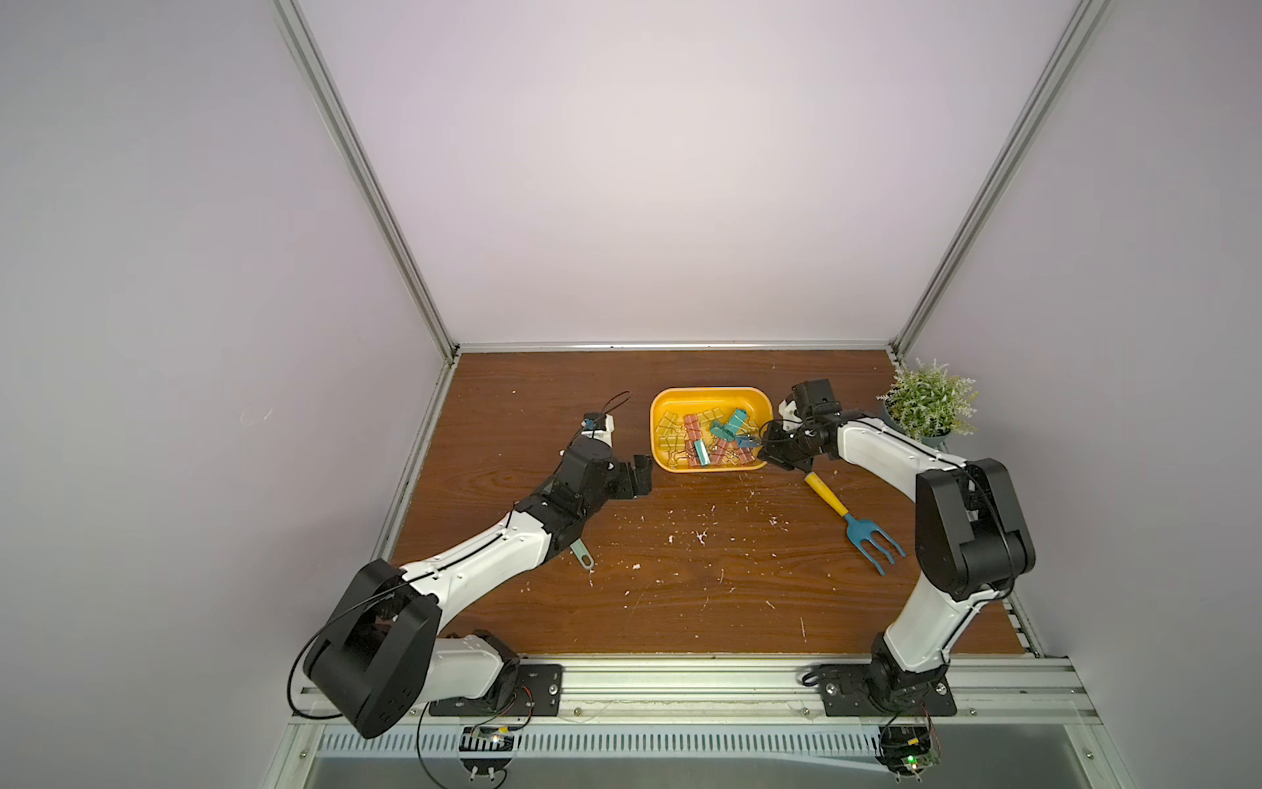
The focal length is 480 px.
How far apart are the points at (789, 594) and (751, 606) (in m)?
0.072
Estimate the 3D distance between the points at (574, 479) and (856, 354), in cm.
89.1
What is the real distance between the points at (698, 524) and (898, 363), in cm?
70.8
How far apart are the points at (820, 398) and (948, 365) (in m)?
0.378
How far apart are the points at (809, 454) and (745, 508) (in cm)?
20.3
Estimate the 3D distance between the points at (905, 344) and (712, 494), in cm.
68.2
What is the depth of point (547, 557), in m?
0.617
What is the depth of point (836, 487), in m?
0.972
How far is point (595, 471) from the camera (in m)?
0.662
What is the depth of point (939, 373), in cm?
93.0
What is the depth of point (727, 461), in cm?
98.6
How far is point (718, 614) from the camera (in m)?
0.824
